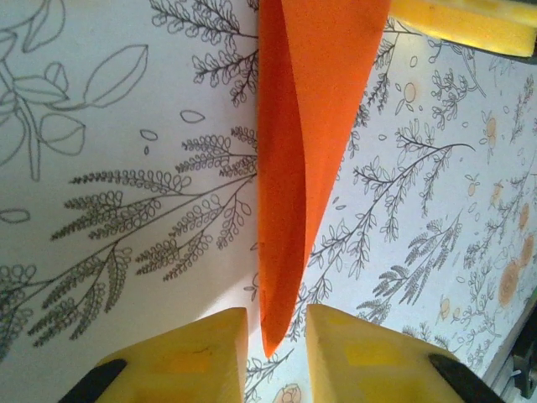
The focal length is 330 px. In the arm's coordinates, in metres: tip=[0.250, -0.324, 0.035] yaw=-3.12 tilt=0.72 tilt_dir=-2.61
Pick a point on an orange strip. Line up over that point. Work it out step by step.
Orange strip: at (317, 44)
Spot straight below the gripper: (242, 299)
Gap right in the picture ~ 0.022 m
Gap up in the picture ~ 0.082 m
Picture right, in the arm's axes = (cos(yaw), sin(yaw)) = (cos(-3.12), sin(-3.12)) = (-1.000, -0.022)
Picture up, in the arm's axes = (-sin(yaw), cos(yaw)) = (0.022, -1.000)
Move = gap right * picture right + gap up * picture up = 0.022 * (-1.000, -0.022) + 0.082 * (0.022, -1.000) = (-0.020, -0.082) m
Target = tip + move = (0.250, -0.324) + (-0.020, -0.082) = (0.230, -0.406) m
Distance to move = sqrt((-0.020)**2 + (-0.082)**2) = 0.084 m
Lined up already (within 0.02 m)? 0.084 >= 0.02, so no
